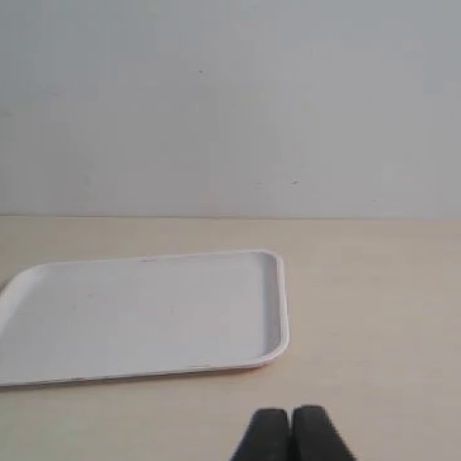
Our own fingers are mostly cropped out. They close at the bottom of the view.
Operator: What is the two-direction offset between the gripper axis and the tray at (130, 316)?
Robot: left 0.127 m, then down 0.149 m
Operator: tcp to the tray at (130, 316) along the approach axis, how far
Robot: around 0.405 m
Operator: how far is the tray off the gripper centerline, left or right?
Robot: left 0.127 m
